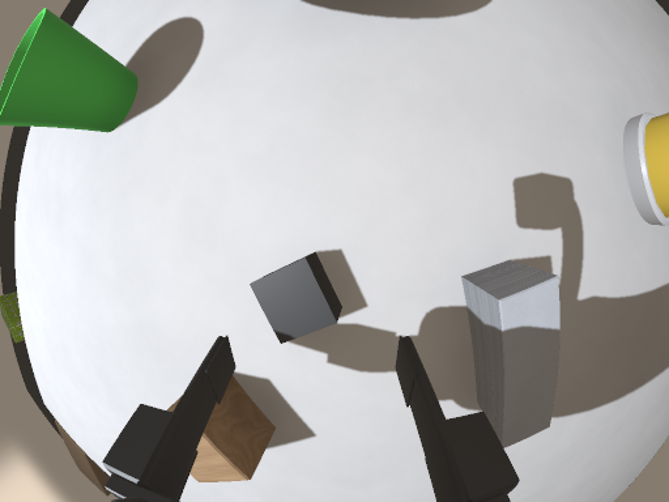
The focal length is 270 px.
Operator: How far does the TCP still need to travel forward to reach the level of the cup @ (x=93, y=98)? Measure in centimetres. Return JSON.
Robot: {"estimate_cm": 3.9}
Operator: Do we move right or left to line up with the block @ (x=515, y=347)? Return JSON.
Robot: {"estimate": "right"}
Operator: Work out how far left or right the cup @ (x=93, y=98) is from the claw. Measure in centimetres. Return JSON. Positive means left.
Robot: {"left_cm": 15.5}
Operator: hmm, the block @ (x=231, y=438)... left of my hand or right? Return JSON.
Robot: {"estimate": "left"}
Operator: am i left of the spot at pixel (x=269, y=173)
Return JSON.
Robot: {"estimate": false}
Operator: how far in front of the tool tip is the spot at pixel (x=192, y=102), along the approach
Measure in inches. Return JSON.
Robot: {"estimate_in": 2.6}
